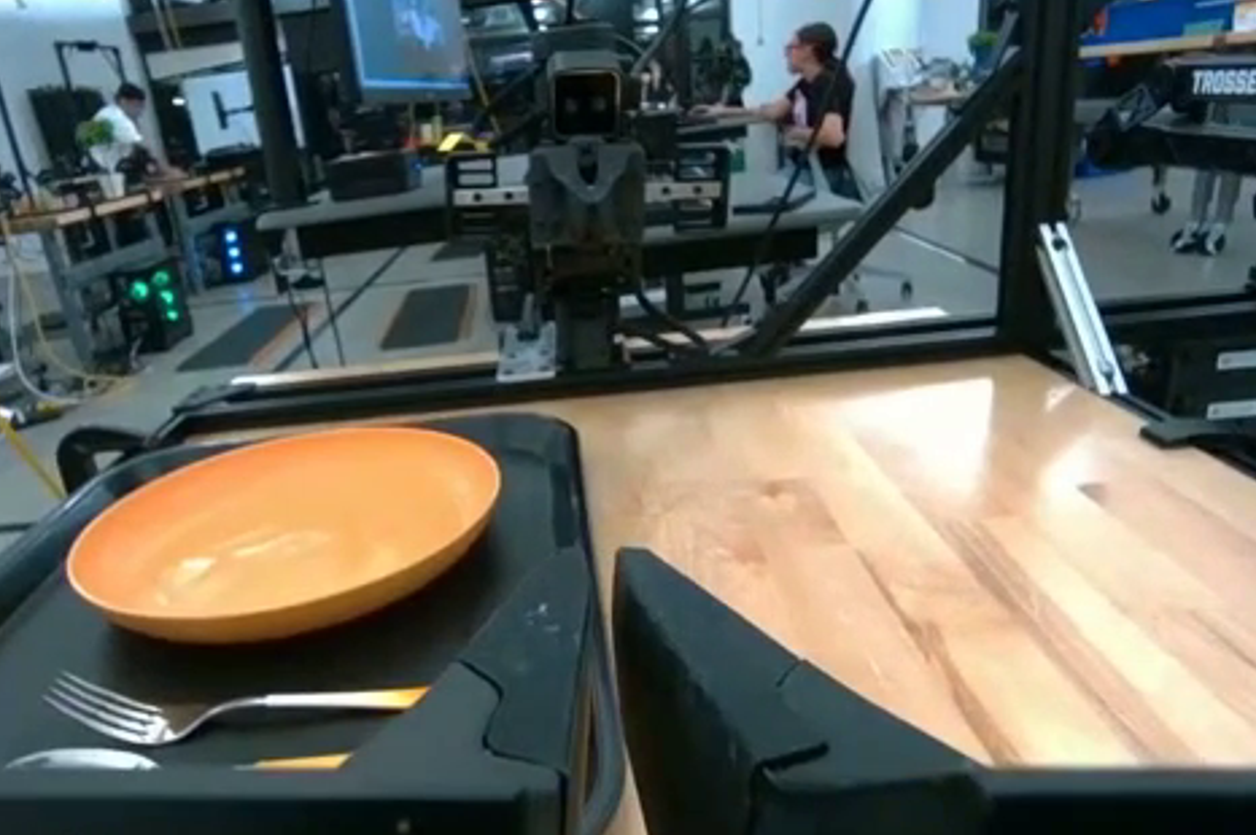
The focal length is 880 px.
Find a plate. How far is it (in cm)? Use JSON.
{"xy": [284, 523], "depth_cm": 58.3}
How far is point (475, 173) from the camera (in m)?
0.578
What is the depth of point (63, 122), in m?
4.658
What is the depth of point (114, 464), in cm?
71.3
